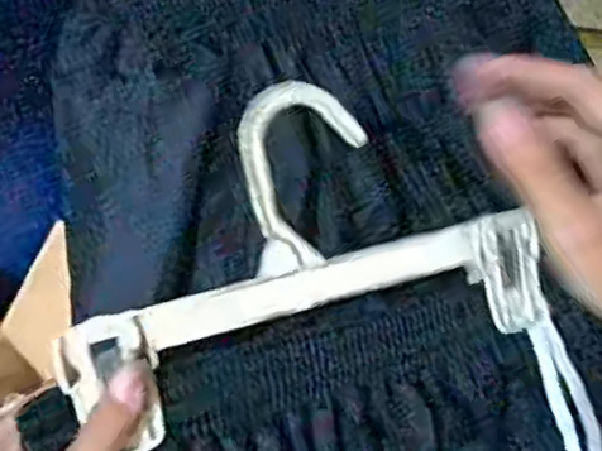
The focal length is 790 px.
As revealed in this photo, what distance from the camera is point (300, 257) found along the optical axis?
0.369 metres

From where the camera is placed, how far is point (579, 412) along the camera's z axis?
402 mm

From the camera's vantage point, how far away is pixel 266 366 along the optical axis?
0.475 metres

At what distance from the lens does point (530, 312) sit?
0.413 meters

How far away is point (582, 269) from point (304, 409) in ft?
0.757

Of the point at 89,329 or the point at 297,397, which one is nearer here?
the point at 89,329

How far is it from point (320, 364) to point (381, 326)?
1.74 inches

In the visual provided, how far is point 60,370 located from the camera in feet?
1.122

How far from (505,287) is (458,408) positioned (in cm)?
8.3

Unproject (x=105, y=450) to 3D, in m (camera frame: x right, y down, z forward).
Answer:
(-0.081, 0.094, 0.337)

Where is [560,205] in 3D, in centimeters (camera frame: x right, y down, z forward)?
(9.5, -0.7, 28.4)

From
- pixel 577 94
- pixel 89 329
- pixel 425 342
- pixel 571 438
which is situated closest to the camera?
pixel 577 94

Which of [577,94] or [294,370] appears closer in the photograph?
[577,94]

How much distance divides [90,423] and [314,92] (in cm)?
17.6

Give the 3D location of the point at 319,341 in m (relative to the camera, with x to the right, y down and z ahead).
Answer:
(0.011, 0.069, 0.470)

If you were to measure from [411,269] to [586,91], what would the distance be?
0.139 m

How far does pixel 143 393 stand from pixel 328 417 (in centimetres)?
16.1

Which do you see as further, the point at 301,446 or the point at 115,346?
the point at 301,446

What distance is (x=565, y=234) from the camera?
0.288 metres

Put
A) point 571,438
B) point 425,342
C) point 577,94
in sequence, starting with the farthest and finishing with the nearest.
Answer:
point 425,342 → point 571,438 → point 577,94

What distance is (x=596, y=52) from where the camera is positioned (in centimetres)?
182.8

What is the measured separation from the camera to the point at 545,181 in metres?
0.285

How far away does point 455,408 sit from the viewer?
452 millimetres
